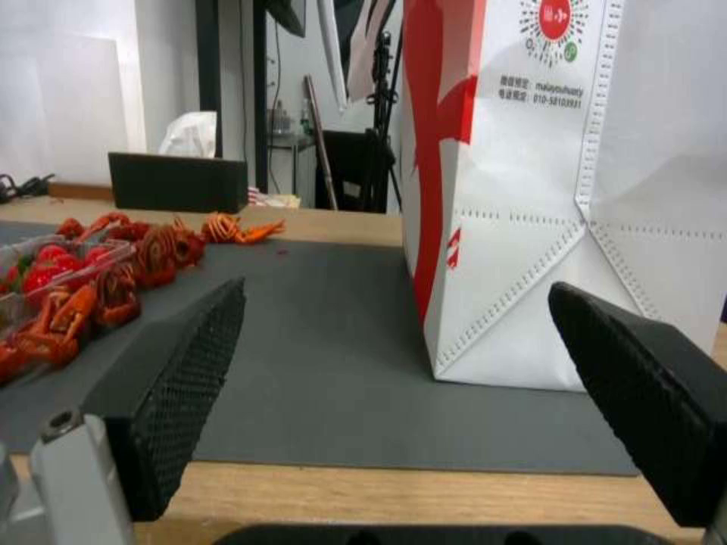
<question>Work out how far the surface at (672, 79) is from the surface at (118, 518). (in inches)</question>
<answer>approx. 12 inches</answer>
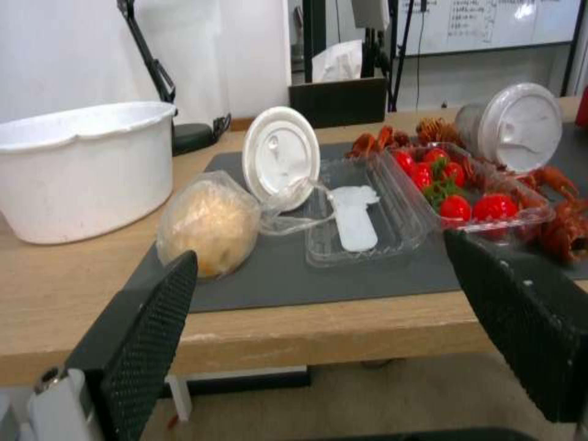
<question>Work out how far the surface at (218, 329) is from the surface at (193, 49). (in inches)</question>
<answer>approx. 27 inches</answer>
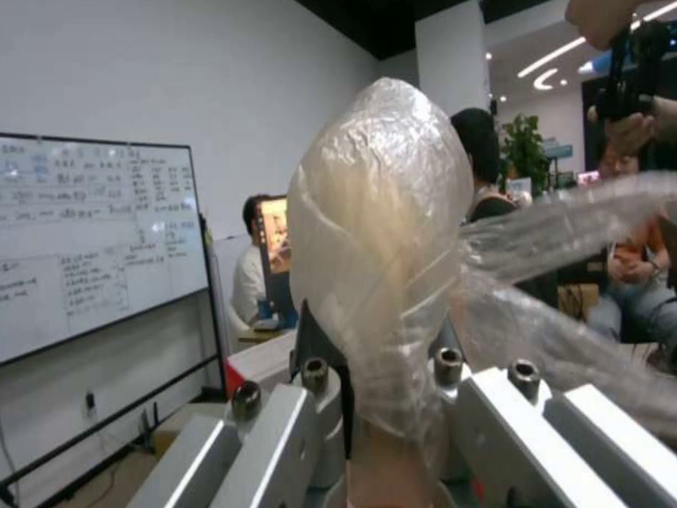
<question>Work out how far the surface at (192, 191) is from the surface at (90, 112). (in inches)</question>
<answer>approx. 30 inches</answer>
